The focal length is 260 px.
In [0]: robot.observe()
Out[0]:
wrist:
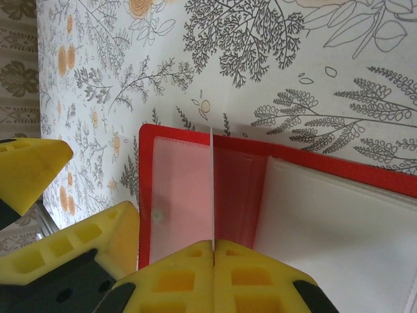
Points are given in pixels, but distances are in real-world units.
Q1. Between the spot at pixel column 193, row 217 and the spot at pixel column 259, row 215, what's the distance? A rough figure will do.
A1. 4 centimetres

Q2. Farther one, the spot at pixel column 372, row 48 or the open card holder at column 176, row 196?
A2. the open card holder at column 176, row 196

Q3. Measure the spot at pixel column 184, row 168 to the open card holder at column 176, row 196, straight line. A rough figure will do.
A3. 2 centimetres

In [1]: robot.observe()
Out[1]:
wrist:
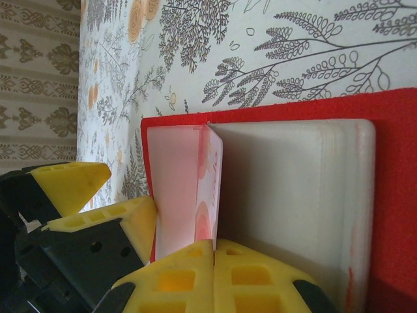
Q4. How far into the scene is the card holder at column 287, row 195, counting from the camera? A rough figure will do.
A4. 8 centimetres

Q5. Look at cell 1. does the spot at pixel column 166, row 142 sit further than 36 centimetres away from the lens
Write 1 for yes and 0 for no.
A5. 0

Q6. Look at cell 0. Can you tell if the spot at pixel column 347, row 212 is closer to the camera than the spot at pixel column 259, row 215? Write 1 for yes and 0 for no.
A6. 1

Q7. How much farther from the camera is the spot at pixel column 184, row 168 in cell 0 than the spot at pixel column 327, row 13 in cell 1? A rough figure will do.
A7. 7 centimetres

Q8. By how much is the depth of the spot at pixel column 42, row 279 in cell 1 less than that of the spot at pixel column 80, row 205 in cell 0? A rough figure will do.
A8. 22 centimetres

